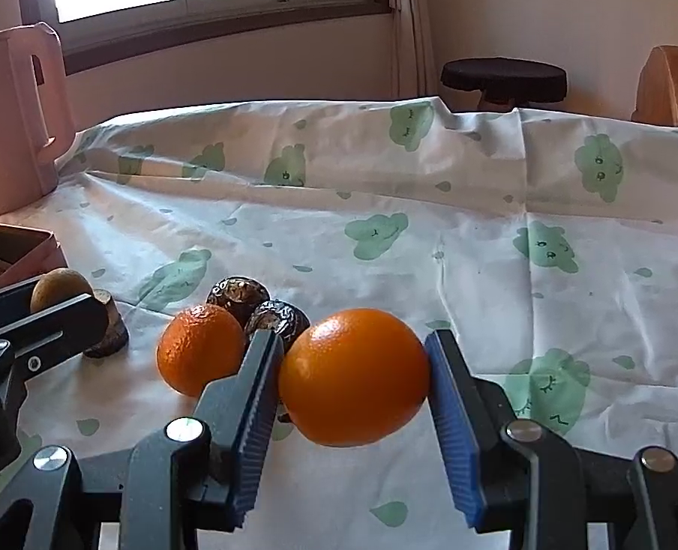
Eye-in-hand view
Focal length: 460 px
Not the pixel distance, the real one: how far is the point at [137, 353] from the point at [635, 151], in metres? 0.410 metres.
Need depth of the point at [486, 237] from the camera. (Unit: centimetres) 32.0 centimetres.
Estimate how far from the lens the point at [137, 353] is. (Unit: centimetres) 24.7 centimetres.
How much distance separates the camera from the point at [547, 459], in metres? 0.068 metres.
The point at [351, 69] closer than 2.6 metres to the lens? Yes.
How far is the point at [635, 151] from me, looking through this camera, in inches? 12.9 inches.
